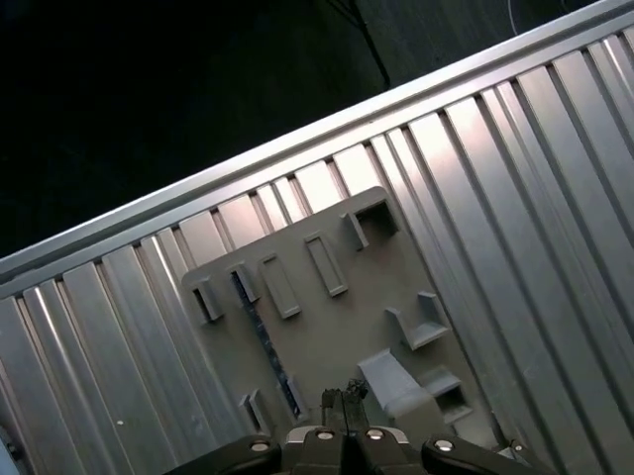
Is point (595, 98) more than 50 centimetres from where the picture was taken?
No
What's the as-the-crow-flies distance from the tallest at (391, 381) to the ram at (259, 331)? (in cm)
About 12.2 centimetres
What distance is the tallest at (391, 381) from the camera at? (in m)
About 0.286 metres
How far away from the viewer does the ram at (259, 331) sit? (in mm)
About 343 millimetres
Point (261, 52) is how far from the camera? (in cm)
About 124.1 centimetres
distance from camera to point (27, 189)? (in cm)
About 119.1 centimetres
